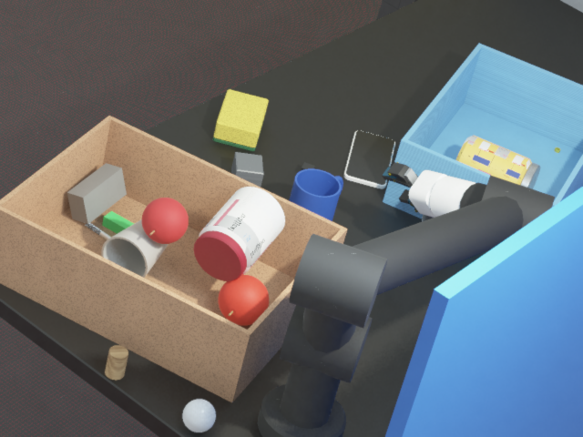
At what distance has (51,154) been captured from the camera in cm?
422.6

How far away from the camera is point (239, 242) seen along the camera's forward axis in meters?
2.409

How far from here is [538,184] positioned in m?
2.926

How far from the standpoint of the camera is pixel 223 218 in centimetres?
243.0

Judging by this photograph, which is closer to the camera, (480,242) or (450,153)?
(480,242)

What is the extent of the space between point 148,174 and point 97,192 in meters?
0.094

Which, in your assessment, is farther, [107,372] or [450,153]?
[450,153]

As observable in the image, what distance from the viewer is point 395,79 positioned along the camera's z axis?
3105 mm

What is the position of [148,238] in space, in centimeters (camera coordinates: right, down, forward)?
(-20.1, 2.7, 247.8)

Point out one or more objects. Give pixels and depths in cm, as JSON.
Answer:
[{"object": "cup", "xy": [133, 249], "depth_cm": 253.4}, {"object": "sponge", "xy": [240, 120], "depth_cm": 282.7}]

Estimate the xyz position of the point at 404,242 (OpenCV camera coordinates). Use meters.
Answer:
(0.139, 0.030, 2.177)

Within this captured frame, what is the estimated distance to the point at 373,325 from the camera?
8.337 ft

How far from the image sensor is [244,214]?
2.435 metres

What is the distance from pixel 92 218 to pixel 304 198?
1.036 feet

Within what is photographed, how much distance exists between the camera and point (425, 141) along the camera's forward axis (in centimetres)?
288.5

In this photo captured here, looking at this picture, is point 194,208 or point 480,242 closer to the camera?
point 480,242

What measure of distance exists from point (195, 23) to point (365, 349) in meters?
2.499

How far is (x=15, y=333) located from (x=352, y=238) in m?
1.212
